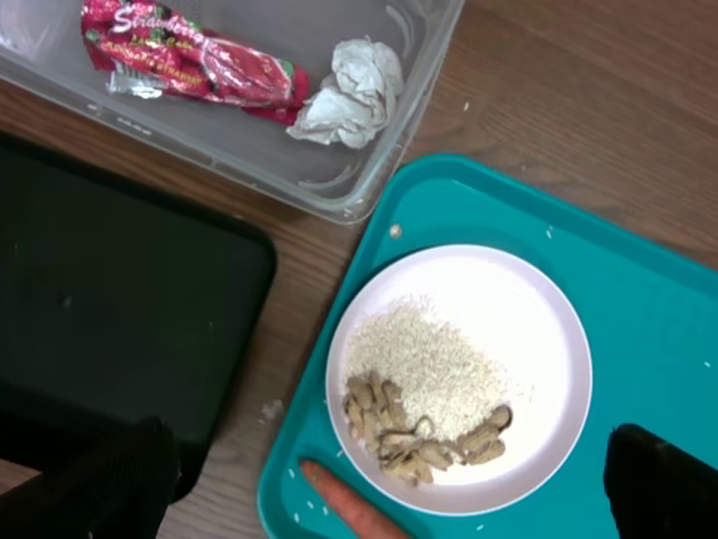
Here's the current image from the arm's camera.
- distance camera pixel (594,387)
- That's 351 mm.
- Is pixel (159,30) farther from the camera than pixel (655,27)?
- no
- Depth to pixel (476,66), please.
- 357 mm from the camera.
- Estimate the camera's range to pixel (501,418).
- 339 mm from the camera.
